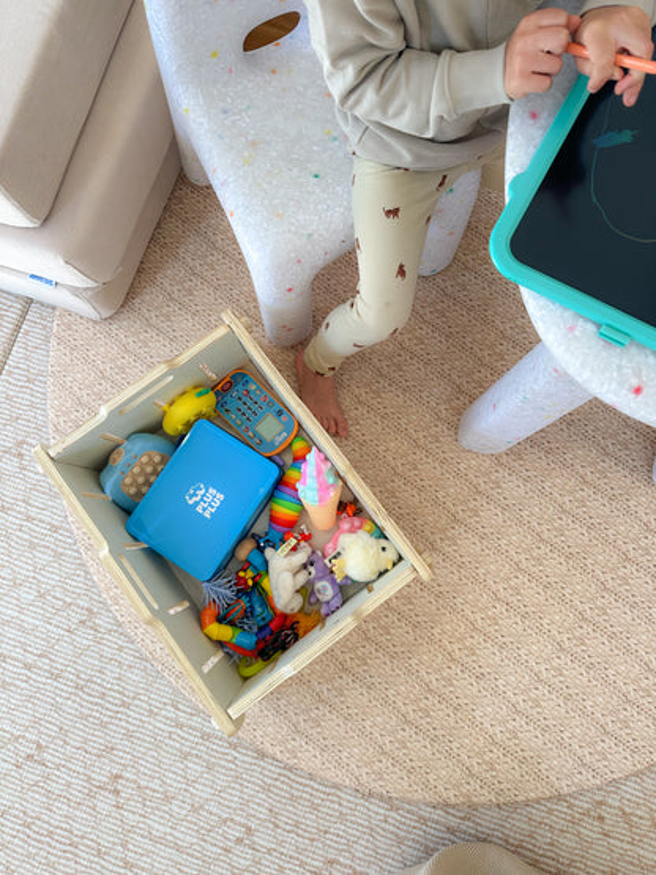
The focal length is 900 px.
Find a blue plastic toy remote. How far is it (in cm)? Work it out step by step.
Position in the image: (254, 413)
Edge pixels: (223, 379), (286, 445)
Span in the image = sqrt((286 - 223)^2 + (445 - 379)^2) = 91 px
Actual span ≈ 13.5 cm
Depth = focal length * actual span / span in the image = 900 * 13.5 / 91 = 133.5 cm
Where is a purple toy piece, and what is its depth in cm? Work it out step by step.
Position in the image: (324, 584)
Edge pixels: (313, 551), (333, 612)
Span in the image = sqrt((333 - 313)^2 + (612 - 551)^2) = 64 px
Actual span ≈ 9.2 cm
Depth = focal length * actual span / span in the image = 900 * 9.2 / 64 = 129.4 cm
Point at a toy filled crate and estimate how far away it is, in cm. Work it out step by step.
Position in the image: (171, 577)
Edge pixels: (133, 385), (300, 669)
Span in the image = sqrt((300 - 133)^2 + (669 - 385)^2) = 329 px
Actual span ≈ 44.7 cm
Depth = focal length * actual span / span in the image = 900 * 44.7 / 329 = 122.3 cm
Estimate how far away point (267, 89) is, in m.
1.198
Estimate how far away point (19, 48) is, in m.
1.106
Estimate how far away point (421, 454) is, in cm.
146.0
